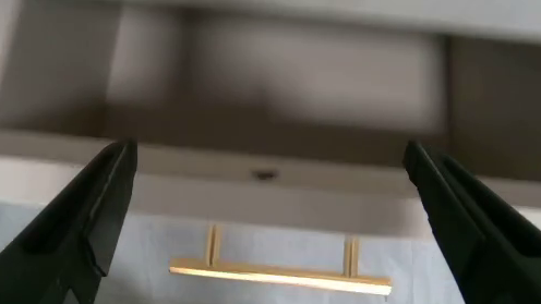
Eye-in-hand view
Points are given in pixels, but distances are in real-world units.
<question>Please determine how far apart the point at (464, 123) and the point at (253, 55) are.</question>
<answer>roughly 0.200m</answer>
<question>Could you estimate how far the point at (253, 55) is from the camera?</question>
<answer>roughly 0.348m</answer>
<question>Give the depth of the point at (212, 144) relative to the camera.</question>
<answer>roughly 0.330m</answer>
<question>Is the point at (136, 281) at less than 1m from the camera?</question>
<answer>yep</answer>
